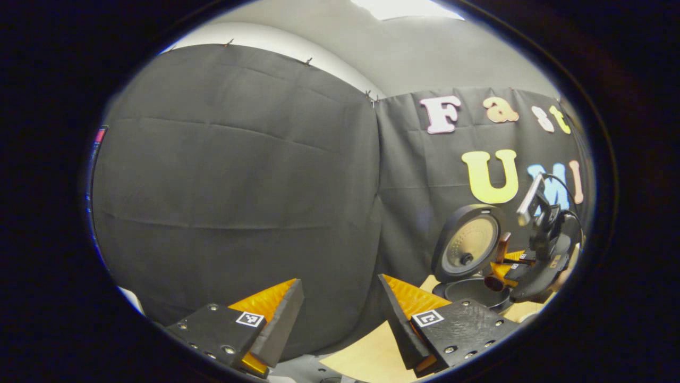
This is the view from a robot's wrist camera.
(1) Estimate how far the point at 411,113 lies from the point at 345,71 in the physical scene. (in mm) Just the number.
Solution: 1768
(2) How far off is the point at 345,71 from whoever took this picture? (in mm) Just the number.
Solution: 1970
(3) Depth reading at the point at 331,83? (in mm) Just the number.
Solution: 955
(4) Which is nearer to us in this shot, the point at 423,230 or the point at 411,113?
Solution: point at 423,230
(5) Estimate depth: the point at 302,255. (in mm) Just the number.
Solution: 673
(6) Which has the lower depth value, the point at 260,125 or the point at 452,197?
Solution: point at 260,125
